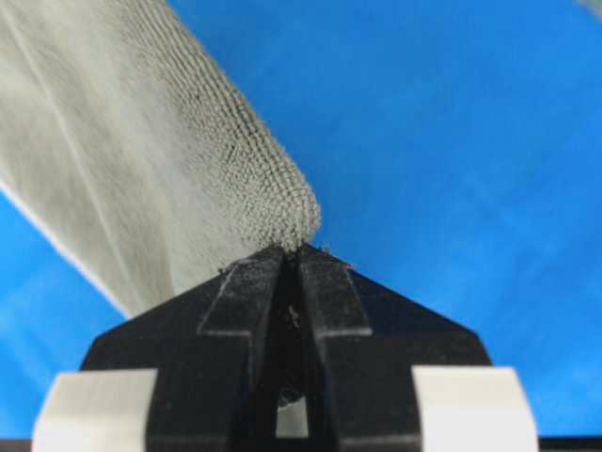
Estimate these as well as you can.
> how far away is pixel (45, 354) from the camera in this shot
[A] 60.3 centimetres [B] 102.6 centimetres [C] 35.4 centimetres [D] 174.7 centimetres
C
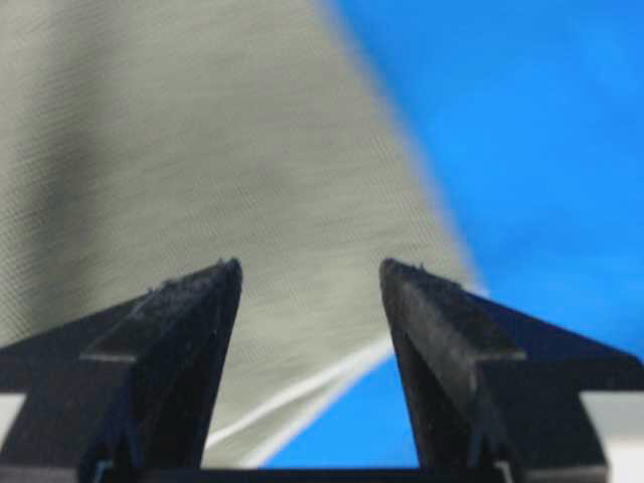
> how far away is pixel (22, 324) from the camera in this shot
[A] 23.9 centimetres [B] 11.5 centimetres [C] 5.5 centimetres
A
